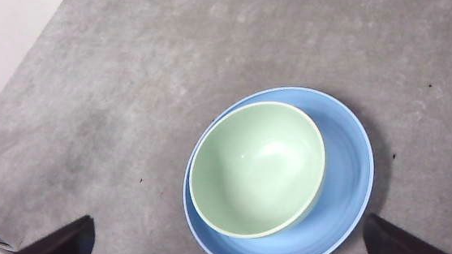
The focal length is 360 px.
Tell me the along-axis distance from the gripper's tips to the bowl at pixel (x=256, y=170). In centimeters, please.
25.3 centimeters.
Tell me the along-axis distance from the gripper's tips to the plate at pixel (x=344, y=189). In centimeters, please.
20.1 centimeters.
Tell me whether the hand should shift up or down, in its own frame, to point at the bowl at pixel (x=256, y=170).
In the end effector's frame, pointing straight at the bowl at pixel (x=256, y=170) requires the gripper to move down.
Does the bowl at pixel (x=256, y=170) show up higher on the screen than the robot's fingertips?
Yes.
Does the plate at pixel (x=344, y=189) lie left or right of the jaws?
Right, that's it.
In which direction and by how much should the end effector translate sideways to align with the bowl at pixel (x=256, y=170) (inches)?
I'd say 1.2 inches to the right.
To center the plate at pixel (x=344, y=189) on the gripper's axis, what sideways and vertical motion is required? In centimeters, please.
Shift 10.9 centimeters to the right and 9.8 centimeters down.
